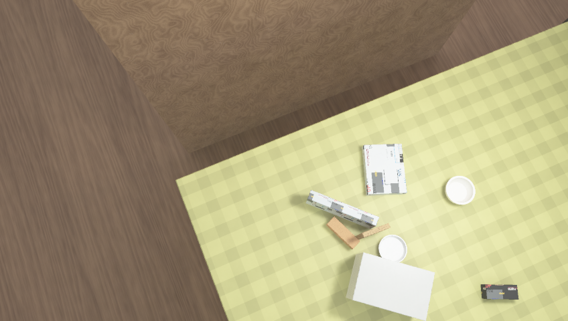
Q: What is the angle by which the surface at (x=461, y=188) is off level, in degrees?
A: 1
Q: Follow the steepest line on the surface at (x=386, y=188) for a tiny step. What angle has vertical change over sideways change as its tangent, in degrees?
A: 0
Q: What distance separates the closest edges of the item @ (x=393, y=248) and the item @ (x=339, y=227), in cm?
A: 4.1
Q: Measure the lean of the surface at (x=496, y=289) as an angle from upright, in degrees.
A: 90
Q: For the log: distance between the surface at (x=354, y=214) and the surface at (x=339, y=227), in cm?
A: 5.3
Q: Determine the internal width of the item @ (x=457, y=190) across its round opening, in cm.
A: 5.4
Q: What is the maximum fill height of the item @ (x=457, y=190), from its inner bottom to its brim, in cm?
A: 2.0
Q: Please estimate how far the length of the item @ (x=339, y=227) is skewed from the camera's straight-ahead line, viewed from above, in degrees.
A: 48
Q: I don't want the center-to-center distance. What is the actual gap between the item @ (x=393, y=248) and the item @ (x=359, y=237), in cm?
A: 1.3
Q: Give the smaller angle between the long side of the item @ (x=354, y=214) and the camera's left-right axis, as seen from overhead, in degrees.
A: 22
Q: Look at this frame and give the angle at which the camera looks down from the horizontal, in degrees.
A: 76
